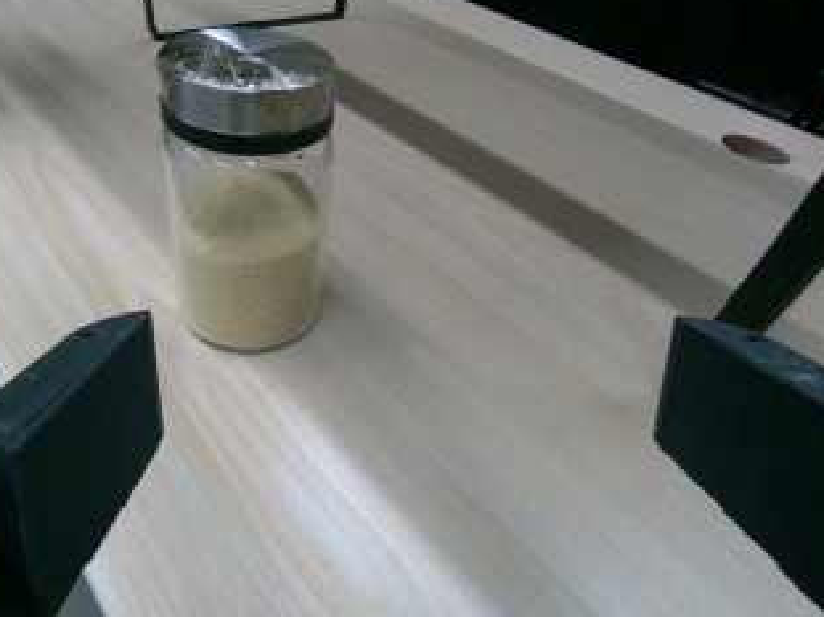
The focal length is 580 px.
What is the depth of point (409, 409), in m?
0.262
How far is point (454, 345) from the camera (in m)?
0.297
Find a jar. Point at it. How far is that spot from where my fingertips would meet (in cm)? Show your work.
Where the fingertips would meet: at (399, 332), depth ≈ 11.2 cm
Jar: at (247, 80), depth ≈ 21.8 cm
Forward = object depth - fingertip depth = 21.8 - 11.2 = 10.6 cm
Right of the fingertips ≈ -4.9 cm
Down from the fingertips ≈ -8.9 cm
Total distance = √(forward² + right² + down²) = √(10.6² + (-4.9)² + (-8.9)²) = 14.7 cm
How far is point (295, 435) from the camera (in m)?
0.244
